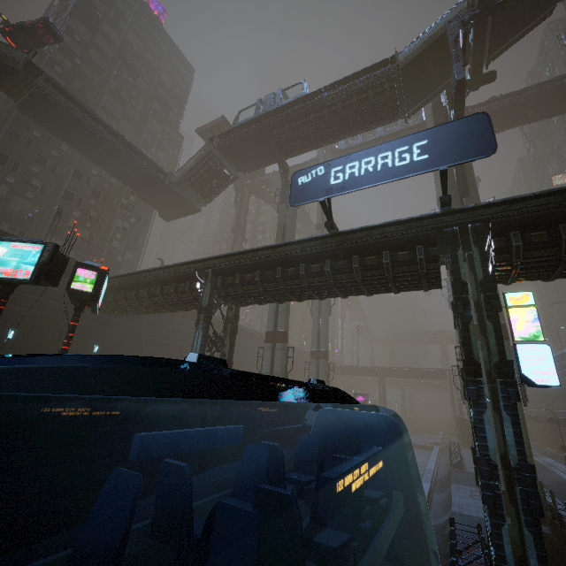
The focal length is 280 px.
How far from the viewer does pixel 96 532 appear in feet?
7.55

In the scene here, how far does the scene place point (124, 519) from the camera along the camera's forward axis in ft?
7.41

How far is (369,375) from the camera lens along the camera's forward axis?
6312cm

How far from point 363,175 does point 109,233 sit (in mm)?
34531

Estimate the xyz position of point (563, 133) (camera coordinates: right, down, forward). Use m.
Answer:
(55.07, -29.22, 55.50)

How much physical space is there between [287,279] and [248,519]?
42.8 feet

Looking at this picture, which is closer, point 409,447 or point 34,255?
point 34,255

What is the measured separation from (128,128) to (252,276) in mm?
39465

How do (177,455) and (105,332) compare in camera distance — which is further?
(105,332)

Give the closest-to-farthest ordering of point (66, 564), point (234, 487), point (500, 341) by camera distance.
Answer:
point (66, 564), point (234, 487), point (500, 341)

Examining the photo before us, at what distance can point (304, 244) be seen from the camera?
561 inches

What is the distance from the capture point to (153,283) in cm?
1962

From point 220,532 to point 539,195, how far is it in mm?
12996

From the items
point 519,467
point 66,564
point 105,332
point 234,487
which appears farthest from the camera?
point 105,332

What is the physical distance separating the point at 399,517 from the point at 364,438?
203 cm

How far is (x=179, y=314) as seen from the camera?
105 ft

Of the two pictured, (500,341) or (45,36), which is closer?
(500,341)

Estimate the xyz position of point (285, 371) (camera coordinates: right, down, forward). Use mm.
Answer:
(188, 7542, 24016)

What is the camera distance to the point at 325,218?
1597 inches

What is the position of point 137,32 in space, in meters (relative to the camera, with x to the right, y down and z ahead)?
(-22.68, -39.09, 44.12)

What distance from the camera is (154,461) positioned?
988 cm

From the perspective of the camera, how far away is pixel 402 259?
12008mm

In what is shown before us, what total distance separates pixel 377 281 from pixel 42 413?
1206cm
